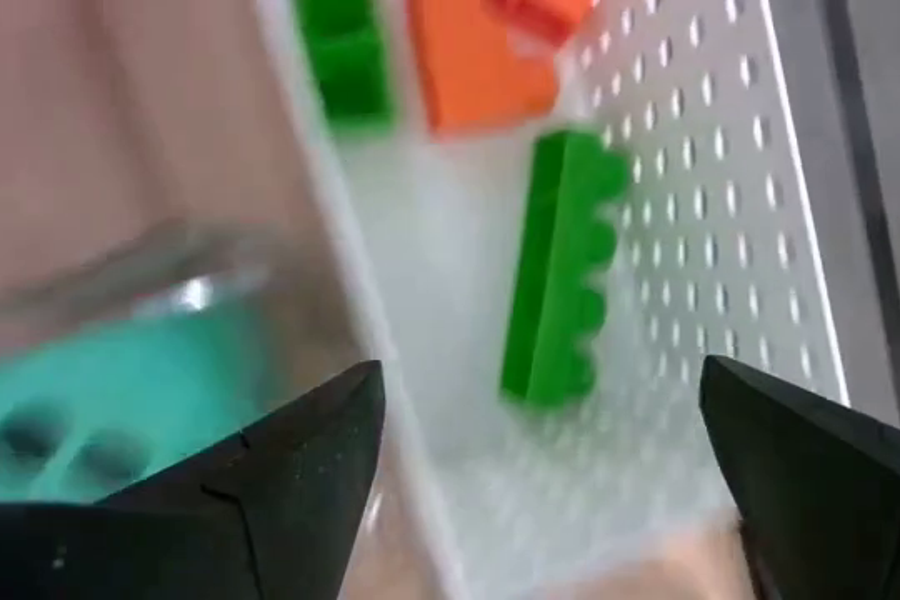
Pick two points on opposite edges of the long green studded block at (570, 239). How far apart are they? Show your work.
Physical size ≈ 12.4 cm
Endpoints: (545, 408), (586, 132)
Size in the image = √((586 − 545)² + (408 − 132)²) = 279 px
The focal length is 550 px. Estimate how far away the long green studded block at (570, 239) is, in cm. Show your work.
Distance from the camera = focal length × physical size / size in the image = 550 × 12.4 / 279 = 24.4 cm
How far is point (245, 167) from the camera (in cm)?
23.6
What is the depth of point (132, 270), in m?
0.227
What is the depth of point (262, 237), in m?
0.240
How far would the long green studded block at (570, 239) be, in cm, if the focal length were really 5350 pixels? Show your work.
Distance from the camera = focal length × physical size / size in the image = 5350 × 12.4 / 279 = 237.8 cm
